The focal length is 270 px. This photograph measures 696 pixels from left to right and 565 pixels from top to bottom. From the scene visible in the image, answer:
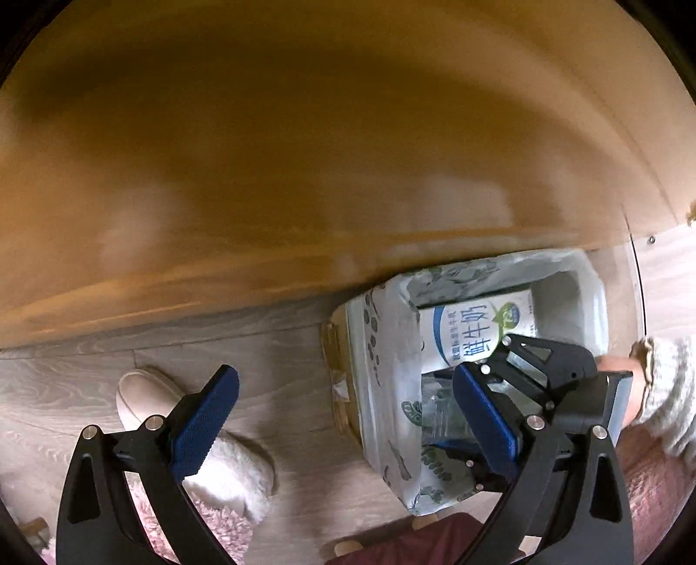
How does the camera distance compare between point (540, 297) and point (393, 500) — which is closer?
point (540, 297)

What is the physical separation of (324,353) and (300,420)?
10.3 centimetres

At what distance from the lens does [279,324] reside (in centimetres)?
34.7

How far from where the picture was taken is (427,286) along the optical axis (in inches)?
7.56

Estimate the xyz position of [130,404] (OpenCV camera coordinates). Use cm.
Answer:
(-28.1, 14.8, 24.4)

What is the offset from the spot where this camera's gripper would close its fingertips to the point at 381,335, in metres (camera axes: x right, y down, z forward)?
(0.027, -0.004, 0.058)

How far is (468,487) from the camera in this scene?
0.177 metres

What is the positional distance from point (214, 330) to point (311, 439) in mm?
201

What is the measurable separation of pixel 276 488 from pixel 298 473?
4.6 centimetres

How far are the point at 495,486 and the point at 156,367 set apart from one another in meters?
0.435

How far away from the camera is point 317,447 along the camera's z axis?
33.3 cm

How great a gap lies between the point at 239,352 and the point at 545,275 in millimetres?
397

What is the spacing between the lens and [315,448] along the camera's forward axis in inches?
13.08

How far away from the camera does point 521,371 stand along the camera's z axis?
6.62 inches

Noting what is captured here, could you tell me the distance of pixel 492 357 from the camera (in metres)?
0.189

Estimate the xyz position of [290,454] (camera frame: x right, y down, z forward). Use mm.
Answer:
(-76, 230, 324)

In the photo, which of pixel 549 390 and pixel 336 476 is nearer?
pixel 549 390

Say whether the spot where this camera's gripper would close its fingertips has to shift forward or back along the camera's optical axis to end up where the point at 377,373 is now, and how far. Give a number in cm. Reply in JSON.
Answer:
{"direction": "forward", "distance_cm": 7.0}

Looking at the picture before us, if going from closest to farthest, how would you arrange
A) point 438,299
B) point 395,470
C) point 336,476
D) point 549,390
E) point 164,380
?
point 549,390
point 395,470
point 438,299
point 164,380
point 336,476

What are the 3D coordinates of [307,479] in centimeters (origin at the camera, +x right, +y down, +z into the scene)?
(-5.4, 27.8, 32.3)

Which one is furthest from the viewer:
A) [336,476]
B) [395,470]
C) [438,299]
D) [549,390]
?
[336,476]

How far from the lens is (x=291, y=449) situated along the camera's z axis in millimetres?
326

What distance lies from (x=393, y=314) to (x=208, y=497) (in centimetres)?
27.0

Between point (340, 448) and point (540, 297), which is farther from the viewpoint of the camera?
point (340, 448)

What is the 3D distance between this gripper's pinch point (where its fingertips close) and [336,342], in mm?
195

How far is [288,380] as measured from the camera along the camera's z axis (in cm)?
33.9

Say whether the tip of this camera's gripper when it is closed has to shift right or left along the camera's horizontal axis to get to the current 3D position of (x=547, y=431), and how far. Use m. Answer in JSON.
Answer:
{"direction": "right", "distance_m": 0.063}
